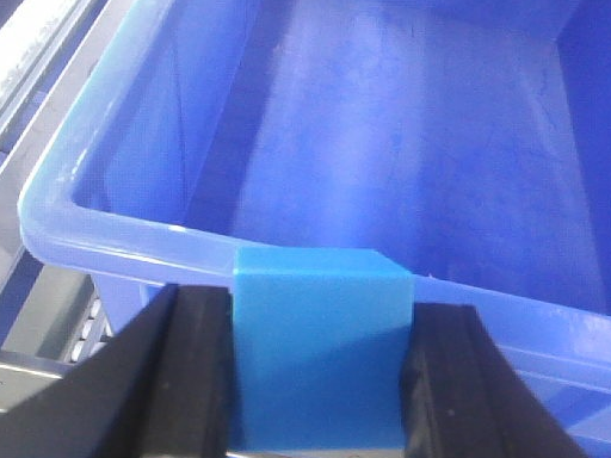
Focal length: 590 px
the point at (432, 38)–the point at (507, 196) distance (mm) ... 199
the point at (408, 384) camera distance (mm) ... 103
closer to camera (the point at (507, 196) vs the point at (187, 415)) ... point at (187, 415)
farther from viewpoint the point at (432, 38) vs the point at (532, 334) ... point at (432, 38)
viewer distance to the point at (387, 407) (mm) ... 112
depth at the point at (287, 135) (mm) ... 474
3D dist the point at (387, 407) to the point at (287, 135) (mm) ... 379
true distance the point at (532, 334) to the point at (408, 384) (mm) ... 124
